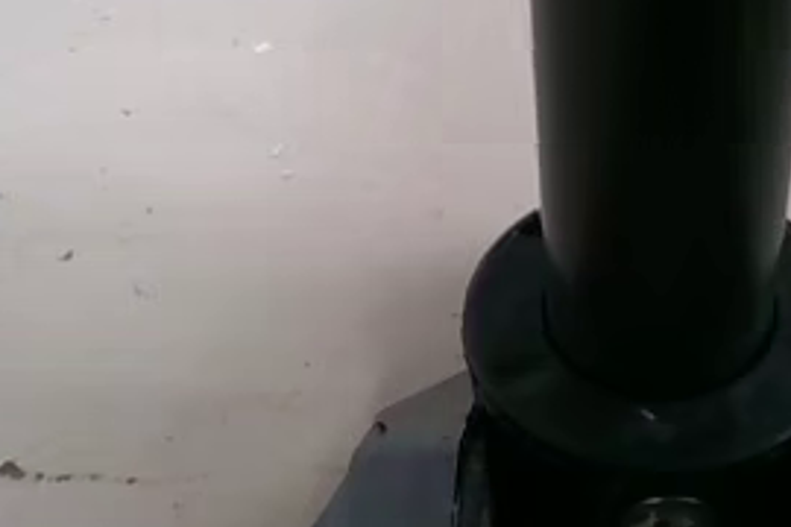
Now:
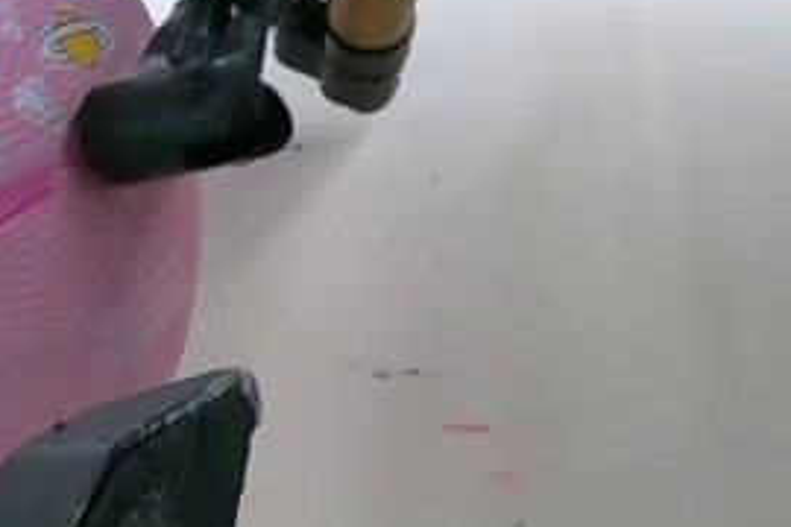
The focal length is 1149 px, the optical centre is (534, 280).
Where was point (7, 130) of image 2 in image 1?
out of view
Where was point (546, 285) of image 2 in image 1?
[459, 118]
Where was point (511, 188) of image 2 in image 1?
out of view
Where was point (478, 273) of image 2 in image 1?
[301, 81]
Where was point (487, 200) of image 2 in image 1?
out of view
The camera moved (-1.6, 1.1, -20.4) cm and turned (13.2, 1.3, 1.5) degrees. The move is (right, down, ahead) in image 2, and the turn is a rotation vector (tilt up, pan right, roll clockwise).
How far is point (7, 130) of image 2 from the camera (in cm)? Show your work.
Match in image 1: out of view, so can't triangulate
Estimated depth ≈ 18.3 cm
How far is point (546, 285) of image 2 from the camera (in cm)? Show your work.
Match in image 1: (459, 118)
Lens distortion: small
With the camera's turn undone = (459, 118) rotated by (-13.2, -1.3, -1.5) degrees = (432, 386)
Parallax in x = 432 - 546 = -114 px
Pixels from centre = 432 - 534 = -102 px
Depth = (focal length × move right - pixels from centre × move ahead) / parallax = (1149 × (-1.6) - (-102) × (-20.4)) / (-114) = (-1838.4 - 2080.8) / (-114) = -3919.2 / (-114) = 34.4 cm
